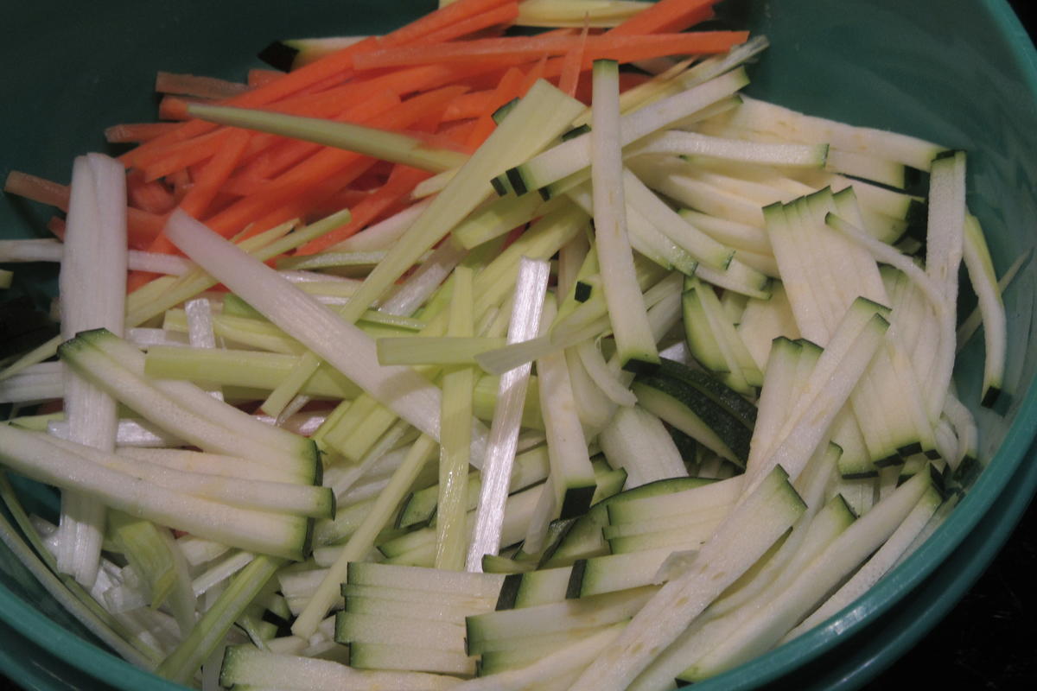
* **the orange carrot seen at (x=556, y=47) measured length:** 0.070 m
* **the orange carrot seen at (x=556, y=47) observed depth:** 0.227 m
* **the white vegetable strip seen at (x=88, y=312) actual length:** 0.072 m
* **true width of the white vegetable strip seen at (x=88, y=312):** 0.009 m
* **the orange carrot seen at (x=556, y=47)–the white vegetable strip seen at (x=88, y=312) distance:** 0.093 m
* **the white vegetable strip seen at (x=88, y=312) depth estimate:** 0.211 m
